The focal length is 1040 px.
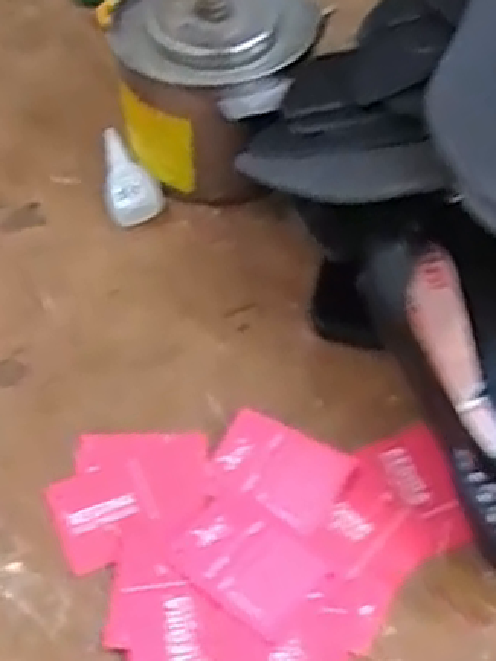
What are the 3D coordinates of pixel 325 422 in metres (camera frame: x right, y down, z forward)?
(0.045, 0.053, 0.606)

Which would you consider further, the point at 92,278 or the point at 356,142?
the point at 92,278

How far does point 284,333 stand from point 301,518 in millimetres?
129

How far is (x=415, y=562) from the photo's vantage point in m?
0.551

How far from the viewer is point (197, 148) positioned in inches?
26.80

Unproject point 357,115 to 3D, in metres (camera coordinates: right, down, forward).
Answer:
(0.064, -0.126, 0.605)

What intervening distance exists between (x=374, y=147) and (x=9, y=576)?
0.308m

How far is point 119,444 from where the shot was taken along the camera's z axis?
59.0 centimetres

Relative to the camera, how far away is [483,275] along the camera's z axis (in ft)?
1.863

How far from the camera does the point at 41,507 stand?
572mm

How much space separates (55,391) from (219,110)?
203 millimetres

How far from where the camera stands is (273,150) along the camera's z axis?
24.15 inches

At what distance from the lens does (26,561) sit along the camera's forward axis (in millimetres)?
555

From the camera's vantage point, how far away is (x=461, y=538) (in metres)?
0.556

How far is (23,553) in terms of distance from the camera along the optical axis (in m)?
0.558

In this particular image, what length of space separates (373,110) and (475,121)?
0.071 metres

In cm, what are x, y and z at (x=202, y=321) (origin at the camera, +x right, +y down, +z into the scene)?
(-2.9, -0.6, 64.9)

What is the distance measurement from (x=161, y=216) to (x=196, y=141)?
63 mm

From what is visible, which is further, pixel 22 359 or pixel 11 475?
pixel 22 359

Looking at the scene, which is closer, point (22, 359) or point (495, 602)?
point (495, 602)

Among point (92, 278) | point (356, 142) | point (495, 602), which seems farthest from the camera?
point (92, 278)

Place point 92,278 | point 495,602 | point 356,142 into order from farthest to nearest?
point 92,278 → point 356,142 → point 495,602

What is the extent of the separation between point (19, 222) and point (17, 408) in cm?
16.4
